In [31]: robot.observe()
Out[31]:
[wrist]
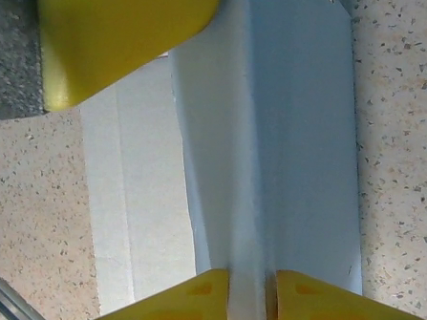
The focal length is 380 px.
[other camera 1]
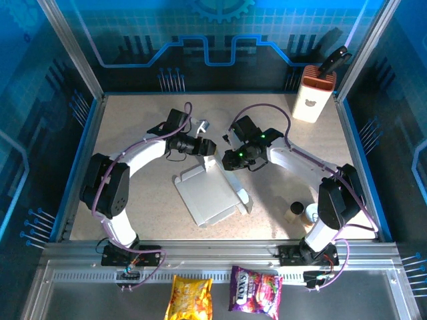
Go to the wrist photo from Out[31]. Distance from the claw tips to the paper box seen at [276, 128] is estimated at 4.1cm.
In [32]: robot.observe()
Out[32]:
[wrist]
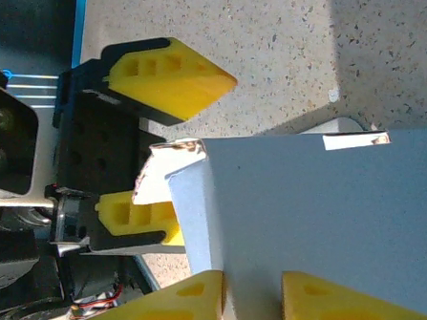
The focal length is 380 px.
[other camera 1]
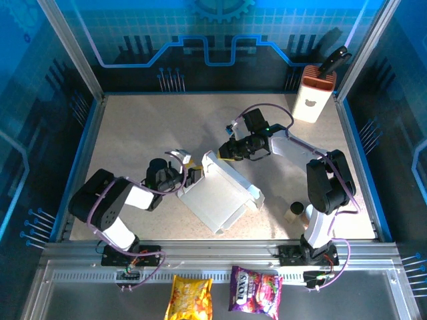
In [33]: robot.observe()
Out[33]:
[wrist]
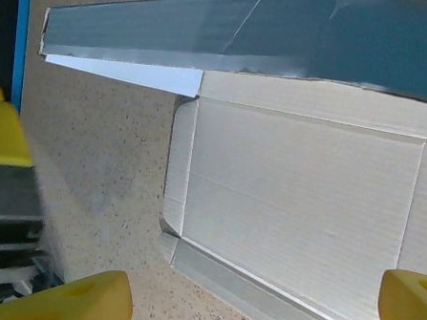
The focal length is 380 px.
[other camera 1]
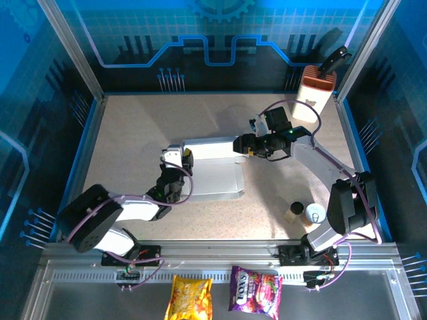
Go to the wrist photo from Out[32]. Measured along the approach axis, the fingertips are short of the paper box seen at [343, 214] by 2.8cm.
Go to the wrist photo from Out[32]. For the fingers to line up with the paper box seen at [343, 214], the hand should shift 2.8cm right.
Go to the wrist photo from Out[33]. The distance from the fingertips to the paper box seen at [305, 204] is 17.4cm.
